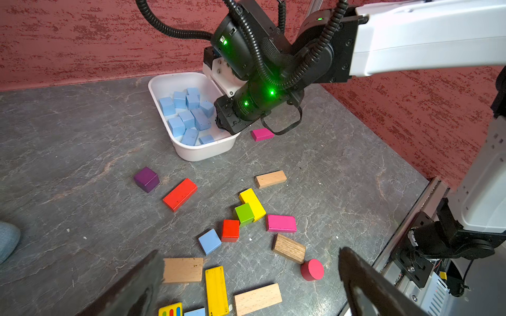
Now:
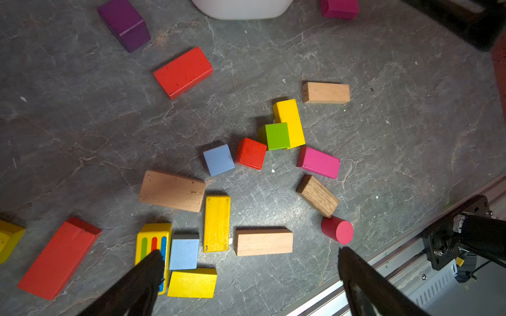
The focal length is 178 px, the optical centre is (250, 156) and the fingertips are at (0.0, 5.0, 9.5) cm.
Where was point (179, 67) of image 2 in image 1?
[177, 191]
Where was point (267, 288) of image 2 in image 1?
out of view
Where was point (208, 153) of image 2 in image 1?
[201, 238]
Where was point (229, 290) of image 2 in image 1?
out of view
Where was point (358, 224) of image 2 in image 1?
[331, 264]
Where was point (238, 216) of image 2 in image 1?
[232, 283]
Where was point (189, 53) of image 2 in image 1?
[182, 183]
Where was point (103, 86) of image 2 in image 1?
[132, 216]
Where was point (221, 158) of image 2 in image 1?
[211, 239]
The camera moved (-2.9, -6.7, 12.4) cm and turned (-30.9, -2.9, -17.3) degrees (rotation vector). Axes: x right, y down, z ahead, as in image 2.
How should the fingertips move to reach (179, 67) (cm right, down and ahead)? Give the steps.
In image 1: (177, 191)
Lens distortion: small
Without the rotation = (177, 191) rotated by (30.9, 2.9, 17.3) degrees = (190, 70)
Disparity in x = 190 - 179 = 11 px
Pixels from centre = 190 - 250 = -60 px
Depth = (focal length * move right - pixels from centre * move ahead) / disparity = (178 * (-2.9) - (-60) * 12.4) / 11 = (-516.2 - (-744)) / 11 = 227.8 / 11 = 20.7 cm
Right of the camera: about -8.3 cm
Down from the camera: about -9.8 cm
Offset = (right, down, depth) - fingertips = (-8.3, -9.8, 20.7) - (0.0, 5.0, 9.5) = (-8.3, -14.8, 11.2) cm
Is that point where the fingertips would close? no
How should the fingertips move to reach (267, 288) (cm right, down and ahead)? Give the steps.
In image 1: out of view, so can't triangulate
Depth: about 23.7 cm
Right of the camera: about 2.3 cm
Down from the camera: about 16.5 cm
Offset = (right, down, depth) - fingertips = (2.3, 16.5, 23.7) - (0.0, 5.0, 9.5) = (2.3, 11.5, 14.2) cm
Is that point where the fingertips would close? no
